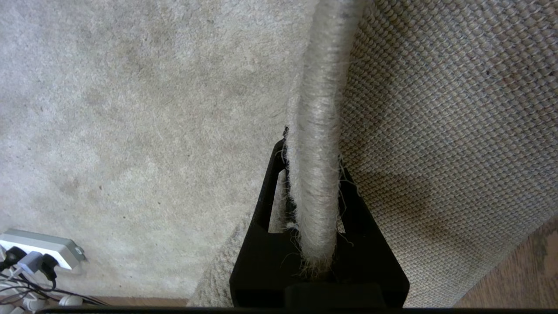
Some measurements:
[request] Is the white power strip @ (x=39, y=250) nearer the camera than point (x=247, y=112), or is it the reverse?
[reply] point (x=247, y=112)
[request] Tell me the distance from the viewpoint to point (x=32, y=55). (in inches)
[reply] 11.7 inches
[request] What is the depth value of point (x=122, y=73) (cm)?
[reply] 27.9 centimetres
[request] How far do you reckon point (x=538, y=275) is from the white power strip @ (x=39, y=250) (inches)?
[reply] 30.3 inches
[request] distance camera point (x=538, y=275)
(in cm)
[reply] 29.4 centimetres
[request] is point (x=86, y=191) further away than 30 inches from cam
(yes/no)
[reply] no
